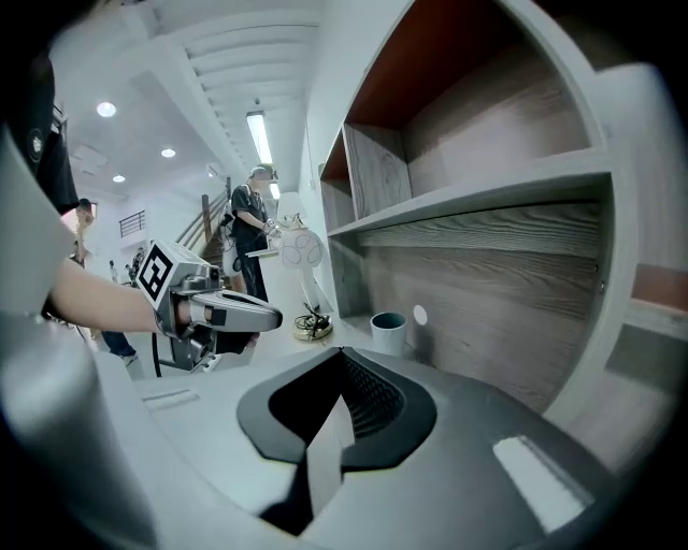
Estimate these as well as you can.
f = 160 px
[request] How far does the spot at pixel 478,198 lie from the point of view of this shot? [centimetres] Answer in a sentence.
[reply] From the look of it, the spot at pixel 478,198 is 10.0 centimetres from the camera.
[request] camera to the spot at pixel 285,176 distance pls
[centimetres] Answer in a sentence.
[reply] From the look of it, the spot at pixel 285,176 is 332.7 centimetres from the camera.
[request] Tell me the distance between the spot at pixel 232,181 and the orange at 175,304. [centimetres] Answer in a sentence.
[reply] I can't see the orange here.
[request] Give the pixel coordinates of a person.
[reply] 252,232
